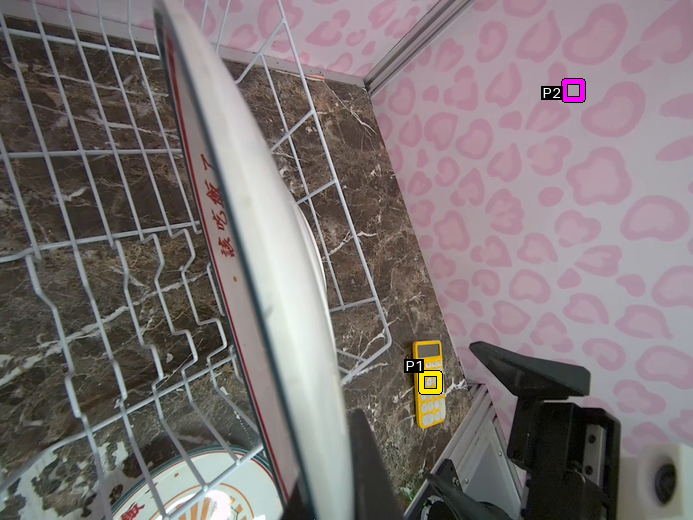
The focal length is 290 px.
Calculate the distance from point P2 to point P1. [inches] Somewhere around 20.7 in.
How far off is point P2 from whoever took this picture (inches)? 19.1 in, roughly.
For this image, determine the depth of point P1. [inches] About 21.6 in from the camera.
